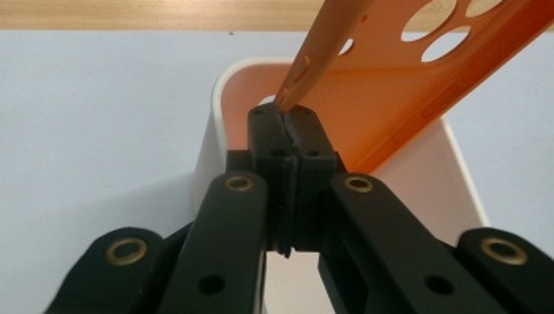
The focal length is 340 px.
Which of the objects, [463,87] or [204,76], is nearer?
[463,87]

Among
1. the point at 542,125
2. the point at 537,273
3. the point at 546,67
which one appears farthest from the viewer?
the point at 546,67

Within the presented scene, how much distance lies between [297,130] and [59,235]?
135 mm

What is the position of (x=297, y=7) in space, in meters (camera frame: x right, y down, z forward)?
(0.018, -0.133, 0.307)

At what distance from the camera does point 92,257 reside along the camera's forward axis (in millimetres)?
59

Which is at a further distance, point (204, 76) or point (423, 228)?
point (204, 76)

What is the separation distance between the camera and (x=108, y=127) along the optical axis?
0.188 metres

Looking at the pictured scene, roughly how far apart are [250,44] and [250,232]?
20.6cm

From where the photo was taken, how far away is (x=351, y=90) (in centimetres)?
13.0

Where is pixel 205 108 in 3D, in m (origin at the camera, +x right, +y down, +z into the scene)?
(-0.045, -0.031, 0.215)

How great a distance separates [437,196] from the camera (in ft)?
0.486

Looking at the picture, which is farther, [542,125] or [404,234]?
[542,125]

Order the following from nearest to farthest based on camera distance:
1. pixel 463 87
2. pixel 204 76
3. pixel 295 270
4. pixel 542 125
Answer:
1. pixel 463 87
2. pixel 295 270
3. pixel 204 76
4. pixel 542 125

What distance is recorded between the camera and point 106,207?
0.567ft

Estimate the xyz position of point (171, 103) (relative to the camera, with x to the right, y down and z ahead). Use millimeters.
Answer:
(-65, -33, 208)

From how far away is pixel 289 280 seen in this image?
19.1cm

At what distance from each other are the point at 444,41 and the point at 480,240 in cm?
30.3

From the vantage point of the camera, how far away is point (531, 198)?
0.939 feet

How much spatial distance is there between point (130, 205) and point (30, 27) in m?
0.146

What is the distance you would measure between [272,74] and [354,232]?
2.74 inches

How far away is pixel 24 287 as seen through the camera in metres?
0.148

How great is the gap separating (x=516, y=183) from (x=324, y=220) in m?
0.268

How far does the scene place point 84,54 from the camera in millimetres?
199
